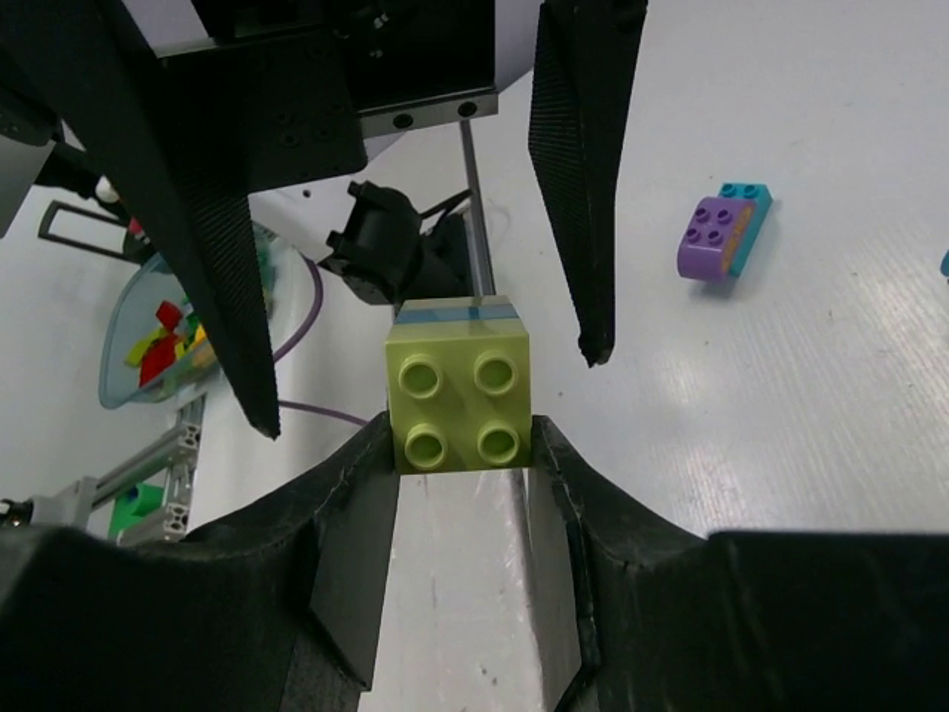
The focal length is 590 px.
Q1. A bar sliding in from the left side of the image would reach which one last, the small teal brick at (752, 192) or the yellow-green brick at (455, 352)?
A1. the small teal brick

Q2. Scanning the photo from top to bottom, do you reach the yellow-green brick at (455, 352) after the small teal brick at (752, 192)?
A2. yes

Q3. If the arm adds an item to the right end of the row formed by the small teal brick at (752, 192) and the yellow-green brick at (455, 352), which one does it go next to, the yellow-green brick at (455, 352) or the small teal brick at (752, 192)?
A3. the small teal brick

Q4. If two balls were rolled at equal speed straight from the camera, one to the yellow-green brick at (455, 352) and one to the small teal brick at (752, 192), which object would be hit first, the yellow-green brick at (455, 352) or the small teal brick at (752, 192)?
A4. the yellow-green brick

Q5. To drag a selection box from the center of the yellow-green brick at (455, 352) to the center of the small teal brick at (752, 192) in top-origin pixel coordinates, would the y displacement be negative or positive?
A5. negative

